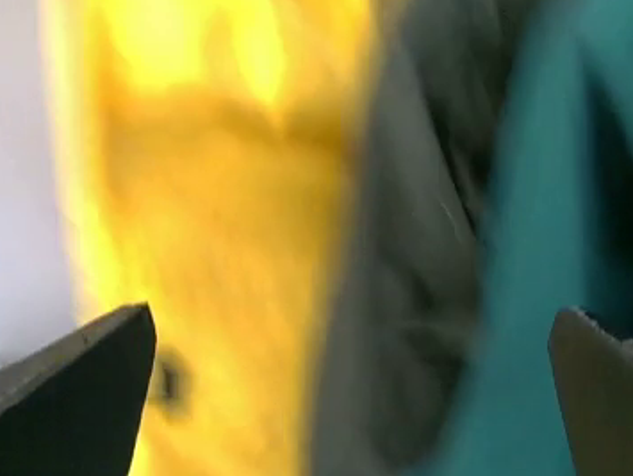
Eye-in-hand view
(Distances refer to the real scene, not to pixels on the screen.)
the spot at 18,147 / the spot at 612,355 distance - 575 mm
the spot at 616,366 distance to camera - 112 mm
the spot at 65,366 distance from lens - 105 mm
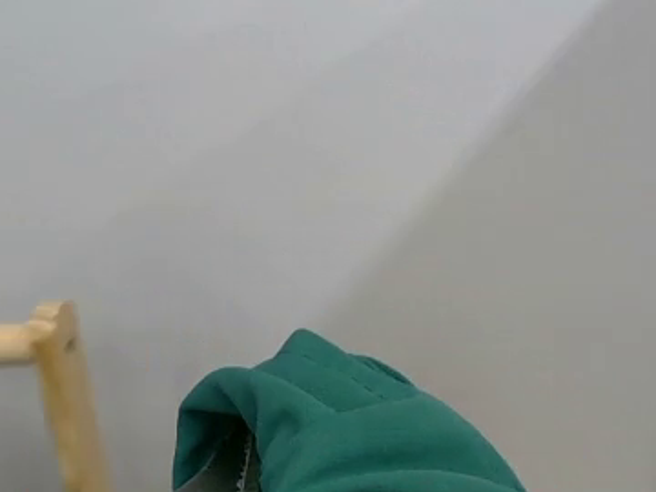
the spot at 166,168 / the spot at 429,46 distance - 271 mm
the spot at 194,66 distance to camera - 659 mm
the spot at 429,46 distance from lens - 663 mm
